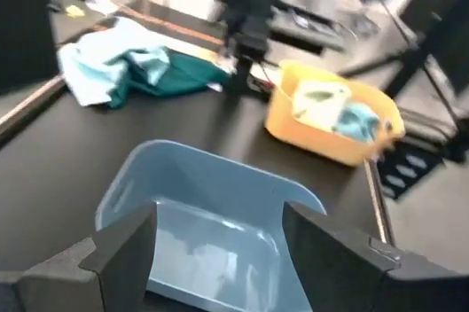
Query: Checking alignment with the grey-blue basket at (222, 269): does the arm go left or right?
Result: Right.
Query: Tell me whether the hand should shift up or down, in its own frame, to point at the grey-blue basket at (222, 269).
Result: Down.
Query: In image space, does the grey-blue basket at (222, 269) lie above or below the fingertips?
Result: Below.
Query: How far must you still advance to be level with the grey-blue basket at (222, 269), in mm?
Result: About 253 mm.
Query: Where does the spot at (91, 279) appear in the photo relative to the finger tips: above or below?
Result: Below.
